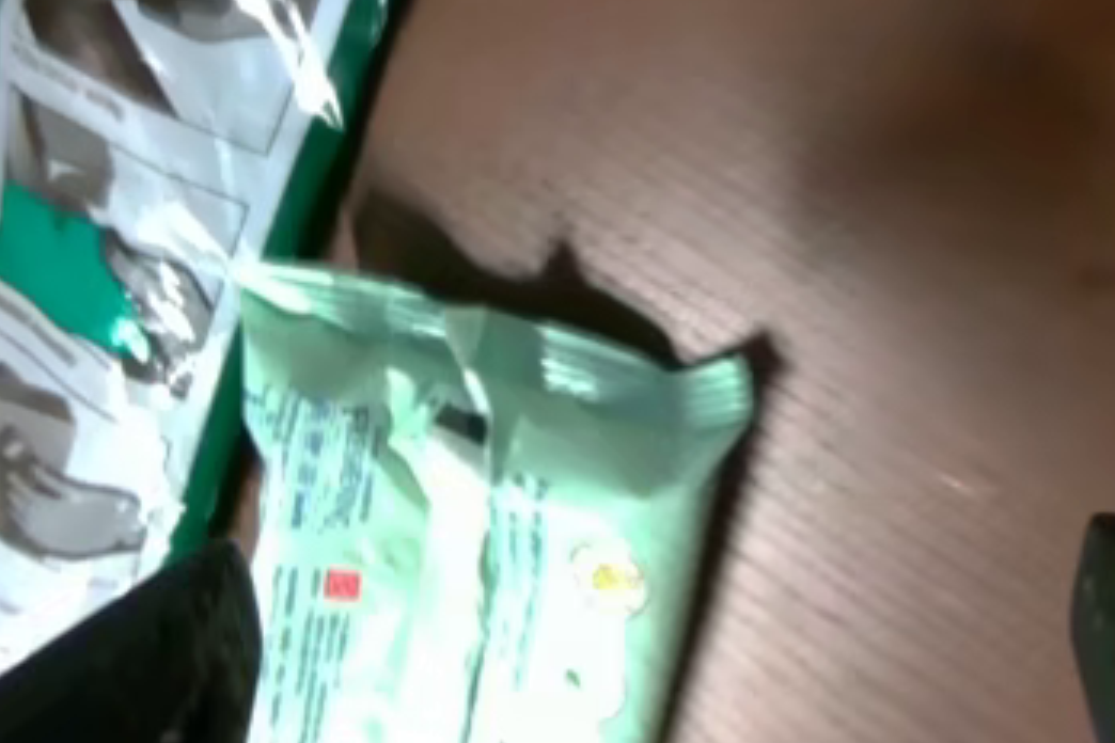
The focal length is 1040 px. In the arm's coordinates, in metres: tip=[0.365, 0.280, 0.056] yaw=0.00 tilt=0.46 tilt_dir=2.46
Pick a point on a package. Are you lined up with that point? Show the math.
Package: at (491, 453)
Spot straight below the gripper: (803, 410)
Offset right in the picture ≈ -0.042 m
Offset up in the picture ≈ -0.005 m
Picture right, in the arm's axes = (cos(yaw), sin(yaw)) = (cos(0.00), sin(0.00)) = (1.000, 0.000)
Picture up, in the arm's axes = (-sin(yaw), cos(yaw)) = (0.000, 1.000)
Move = offset right * picture right + offset up * picture up = -0.042 * (1.000, 0.000) + (-0.005) * (0.000, 1.000) = (-0.042, -0.005) m
New position = tip + move = (0.365, 0.280) + (-0.042, -0.005) = (0.323, 0.275) m
Length of the move = sqrt((-0.042)^2 + (-0.005)^2) = 0.042 m
Lined up (within 0.02 m)? 0.042 >= 0.02, so no
